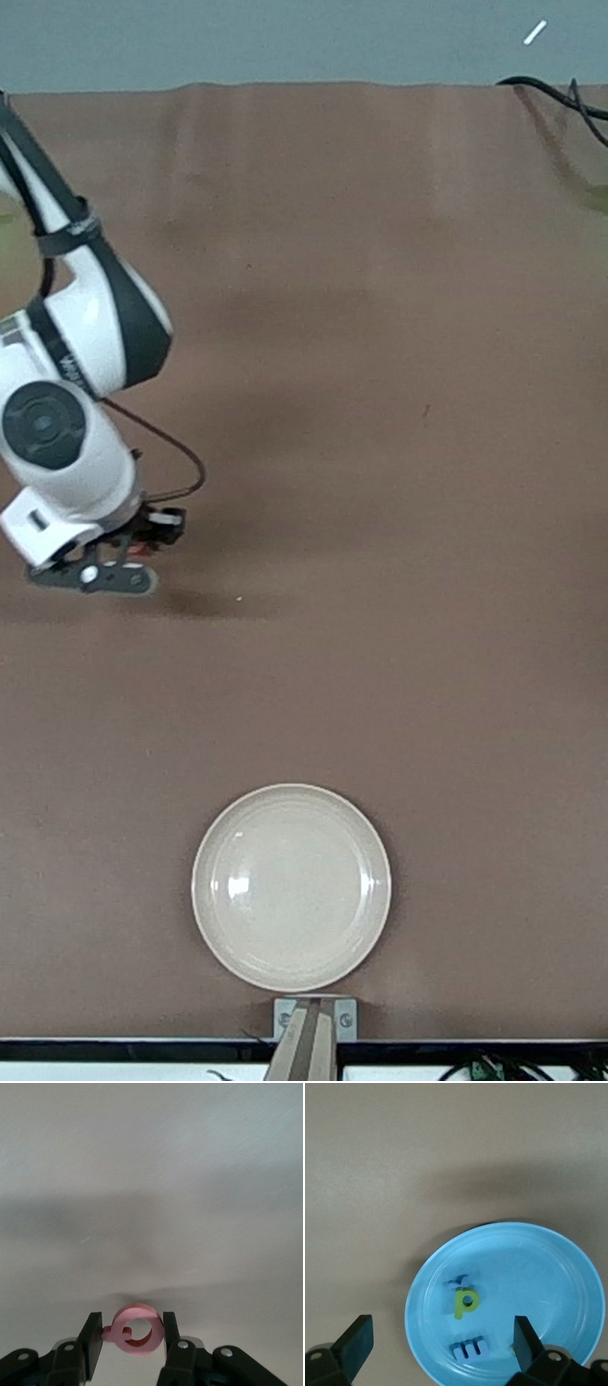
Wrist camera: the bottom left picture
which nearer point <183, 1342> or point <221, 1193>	point <183, 1342>
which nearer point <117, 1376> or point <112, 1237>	point <112, 1237>
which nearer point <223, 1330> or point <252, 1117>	point <252, 1117>
